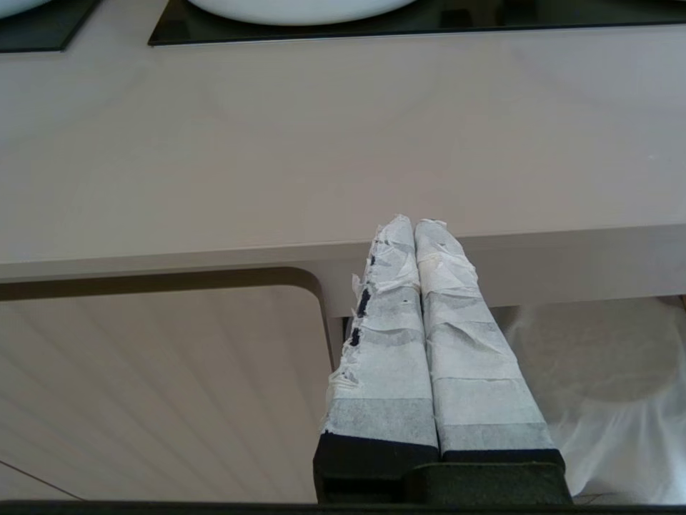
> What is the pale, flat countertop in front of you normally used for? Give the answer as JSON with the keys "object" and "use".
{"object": "countertop", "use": "putting things on and working at"}
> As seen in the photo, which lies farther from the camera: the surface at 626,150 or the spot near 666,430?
The more distant is the spot near 666,430.
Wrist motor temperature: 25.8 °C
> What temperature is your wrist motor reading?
25.8 °C
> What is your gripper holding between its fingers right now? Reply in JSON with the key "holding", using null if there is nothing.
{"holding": null}
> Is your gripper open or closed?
Your gripper is closed, or very nearly so.
